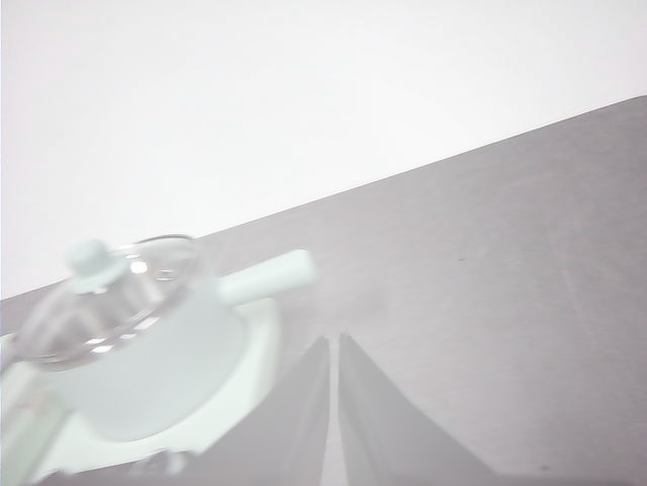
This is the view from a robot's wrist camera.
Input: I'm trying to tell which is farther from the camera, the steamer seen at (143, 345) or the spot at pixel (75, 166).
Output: the spot at pixel (75, 166)
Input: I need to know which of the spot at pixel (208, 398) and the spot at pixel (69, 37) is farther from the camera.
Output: the spot at pixel (69, 37)
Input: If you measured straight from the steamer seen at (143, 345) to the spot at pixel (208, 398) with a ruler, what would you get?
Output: approx. 7.3 cm
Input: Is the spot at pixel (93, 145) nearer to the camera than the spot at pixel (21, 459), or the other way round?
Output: the spot at pixel (21, 459)
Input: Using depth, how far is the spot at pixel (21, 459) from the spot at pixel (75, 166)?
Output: approx. 55.0 cm
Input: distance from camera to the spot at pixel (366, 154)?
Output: approx. 74.1 cm
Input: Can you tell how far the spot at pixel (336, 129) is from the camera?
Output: approx. 72.4 cm
